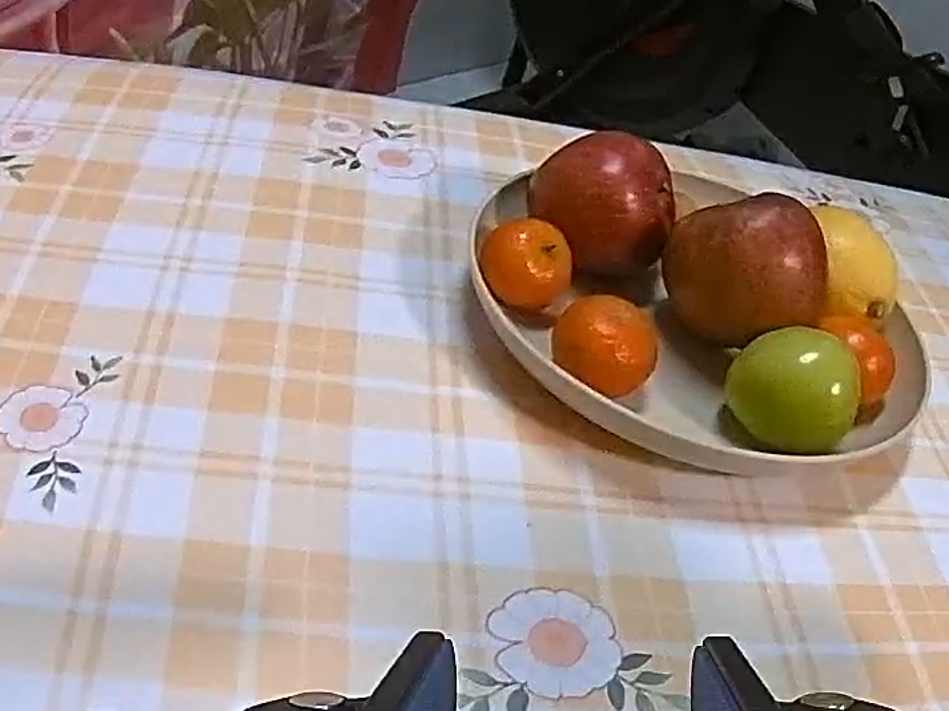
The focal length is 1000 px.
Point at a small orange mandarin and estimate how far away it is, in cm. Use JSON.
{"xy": [606, 346], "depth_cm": 34.8}
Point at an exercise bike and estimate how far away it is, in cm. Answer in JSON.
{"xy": [658, 16], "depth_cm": 138.5}
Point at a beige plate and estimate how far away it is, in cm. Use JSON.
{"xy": [666, 425], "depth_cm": 36.5}
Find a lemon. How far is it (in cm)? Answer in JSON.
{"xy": [857, 256], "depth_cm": 40.2}
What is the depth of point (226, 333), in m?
0.34
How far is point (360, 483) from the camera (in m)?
0.31
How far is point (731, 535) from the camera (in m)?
0.34
